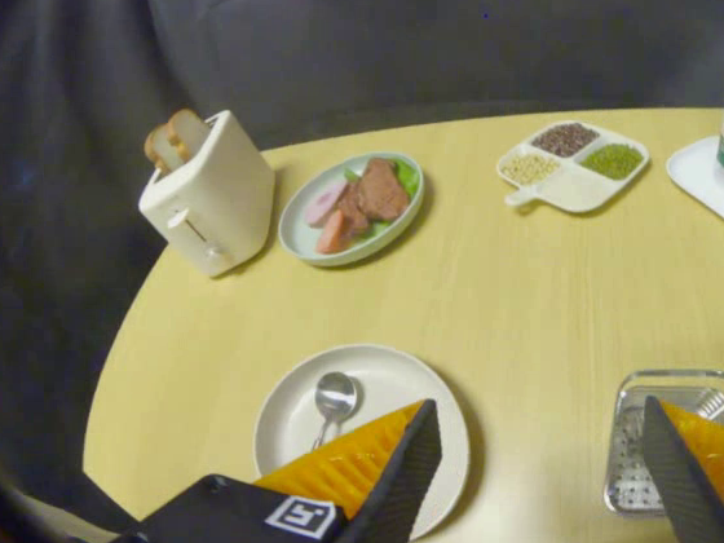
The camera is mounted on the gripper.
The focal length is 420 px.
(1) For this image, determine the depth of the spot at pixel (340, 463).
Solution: 10.8cm.
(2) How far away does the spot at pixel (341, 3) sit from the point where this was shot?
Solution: 62.1cm.
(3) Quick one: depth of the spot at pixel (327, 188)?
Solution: 64.2cm.
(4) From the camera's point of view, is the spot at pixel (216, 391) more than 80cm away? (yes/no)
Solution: No.
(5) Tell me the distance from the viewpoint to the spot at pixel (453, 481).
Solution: 29.5cm.
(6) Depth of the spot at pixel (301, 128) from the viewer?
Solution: 90.6cm.
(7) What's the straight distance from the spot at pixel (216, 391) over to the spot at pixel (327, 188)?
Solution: 36.6cm.
